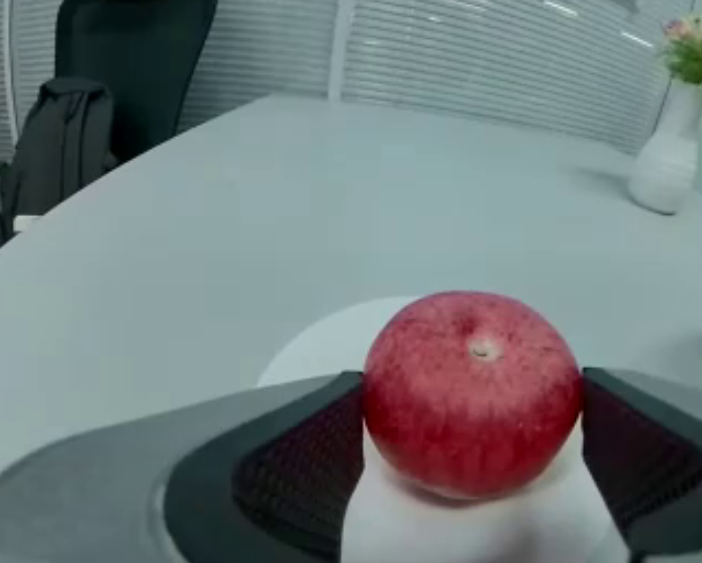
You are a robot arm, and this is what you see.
**Question:** Can you tell how far the apple @ (472, 388) is from the camera?
**Answer:** about 3.2 in

**Question:** How far is the plate @ (309, 348) from where the picture was taken?
**Answer:** about 7.0 in

**Question:** Determine whether point (564, 368) is positioned farther from the camera than point (223, 20). (Y/N)
**Answer:** N

**Question:** camera to point (617, 106) distance pls
**Answer:** about 28.3 in

**Question:** For the log: distance between the plate @ (309, 348) and the apple @ (472, 388)?
**Answer:** about 4.3 in

**Question:** Can you tell how far point (678, 49) is from the camera?
**Answer:** about 8.5 in

**Question:** Tell me the distance from the viewpoint to point (225, 234).
**Answer:** about 11.0 in

**Question:** Give the depth of point (355, 181) relative to the camera.
**Answer:** about 14.9 in

